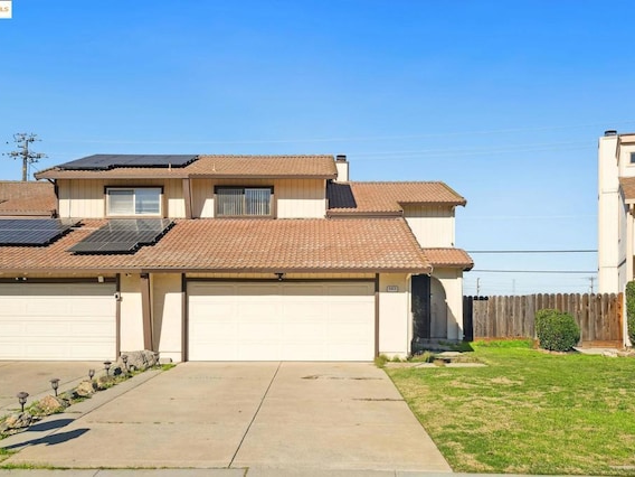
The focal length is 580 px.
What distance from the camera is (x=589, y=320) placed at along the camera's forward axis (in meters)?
21.1

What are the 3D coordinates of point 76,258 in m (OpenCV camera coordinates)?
(-6.90, 0.56, 16.54)

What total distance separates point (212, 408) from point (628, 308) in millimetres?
15862

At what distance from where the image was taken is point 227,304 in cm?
1645

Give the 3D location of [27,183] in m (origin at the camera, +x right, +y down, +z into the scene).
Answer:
(-15.99, -3.05, 31.81)

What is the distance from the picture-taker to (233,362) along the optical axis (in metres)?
16.2

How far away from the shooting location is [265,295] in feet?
54.1

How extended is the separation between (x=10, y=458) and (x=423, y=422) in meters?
5.78

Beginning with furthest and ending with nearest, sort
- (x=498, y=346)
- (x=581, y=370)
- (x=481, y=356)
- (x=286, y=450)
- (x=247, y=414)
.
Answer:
(x=498, y=346) > (x=481, y=356) > (x=581, y=370) > (x=247, y=414) > (x=286, y=450)

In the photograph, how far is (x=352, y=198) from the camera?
2340 centimetres

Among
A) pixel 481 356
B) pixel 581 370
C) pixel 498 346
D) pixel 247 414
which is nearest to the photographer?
pixel 247 414

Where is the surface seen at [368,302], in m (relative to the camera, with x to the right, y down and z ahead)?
(1.44, 1.82, 16.40)

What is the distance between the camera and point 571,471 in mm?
6670

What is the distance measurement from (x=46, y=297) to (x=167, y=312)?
3.53 meters

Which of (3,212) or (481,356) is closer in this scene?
(481,356)

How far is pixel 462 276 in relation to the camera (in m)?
21.8

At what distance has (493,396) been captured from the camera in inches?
432

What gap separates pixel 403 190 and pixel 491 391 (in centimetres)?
1402

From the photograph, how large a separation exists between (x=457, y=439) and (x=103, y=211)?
630 inches

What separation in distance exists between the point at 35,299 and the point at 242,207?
23.5ft

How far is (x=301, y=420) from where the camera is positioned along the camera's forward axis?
9.27 metres

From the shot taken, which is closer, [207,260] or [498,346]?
[207,260]

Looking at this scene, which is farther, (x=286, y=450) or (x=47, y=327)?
(x=47, y=327)
